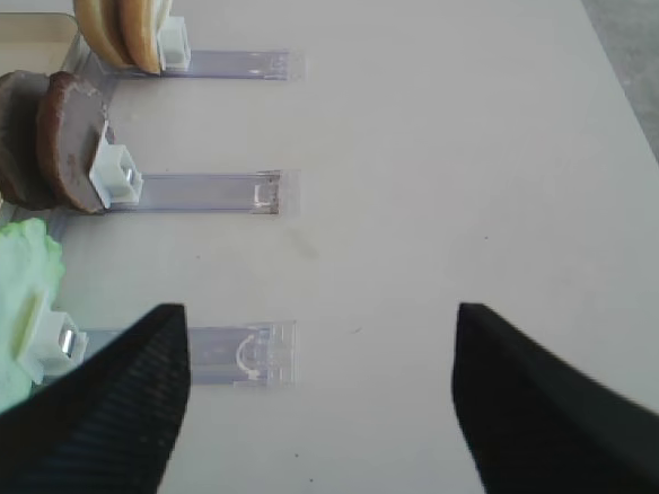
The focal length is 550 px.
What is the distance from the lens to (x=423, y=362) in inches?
13.30

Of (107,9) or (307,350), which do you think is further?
(107,9)

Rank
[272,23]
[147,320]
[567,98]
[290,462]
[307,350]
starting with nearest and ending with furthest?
1. [147,320]
2. [290,462]
3. [307,350]
4. [567,98]
5. [272,23]

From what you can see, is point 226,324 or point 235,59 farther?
point 235,59

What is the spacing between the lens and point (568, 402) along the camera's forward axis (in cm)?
8.0

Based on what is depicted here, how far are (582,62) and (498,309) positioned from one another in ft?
0.933

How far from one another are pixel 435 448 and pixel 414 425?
0.016m

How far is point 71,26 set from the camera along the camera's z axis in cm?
49.8

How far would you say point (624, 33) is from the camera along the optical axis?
1920 millimetres

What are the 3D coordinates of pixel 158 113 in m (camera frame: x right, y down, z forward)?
(-0.143, -0.112, 0.455)

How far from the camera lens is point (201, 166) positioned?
42.3 centimetres

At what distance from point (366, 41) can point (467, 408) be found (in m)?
0.465

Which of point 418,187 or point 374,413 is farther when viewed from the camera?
point 418,187

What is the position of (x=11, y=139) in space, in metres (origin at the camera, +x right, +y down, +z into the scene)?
(-0.192, -0.065, 0.332)

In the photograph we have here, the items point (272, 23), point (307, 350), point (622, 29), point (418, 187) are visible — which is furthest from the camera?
point (622, 29)

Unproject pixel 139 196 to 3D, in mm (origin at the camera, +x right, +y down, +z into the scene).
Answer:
(-139, -37, 402)

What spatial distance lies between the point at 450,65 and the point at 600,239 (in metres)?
0.208

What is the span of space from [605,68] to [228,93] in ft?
1.119

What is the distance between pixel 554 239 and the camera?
393mm

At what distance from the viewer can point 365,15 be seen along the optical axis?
1.784 feet

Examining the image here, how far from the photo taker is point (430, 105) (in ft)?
1.540

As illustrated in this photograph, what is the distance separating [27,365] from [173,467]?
94 mm

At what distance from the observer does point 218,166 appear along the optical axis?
0.423m
